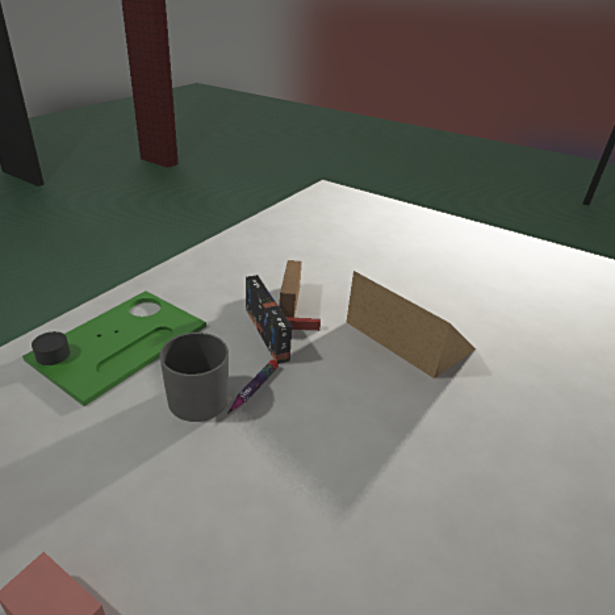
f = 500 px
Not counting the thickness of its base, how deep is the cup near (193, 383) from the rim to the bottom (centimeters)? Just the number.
7
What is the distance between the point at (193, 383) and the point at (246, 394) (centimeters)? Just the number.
8
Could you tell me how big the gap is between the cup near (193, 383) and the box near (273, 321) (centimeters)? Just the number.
8
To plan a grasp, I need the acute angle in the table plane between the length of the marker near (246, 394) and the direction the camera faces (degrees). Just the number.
25
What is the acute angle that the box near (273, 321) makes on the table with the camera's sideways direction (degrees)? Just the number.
67
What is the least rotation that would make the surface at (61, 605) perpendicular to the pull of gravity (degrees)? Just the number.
0
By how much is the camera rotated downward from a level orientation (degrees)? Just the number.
34
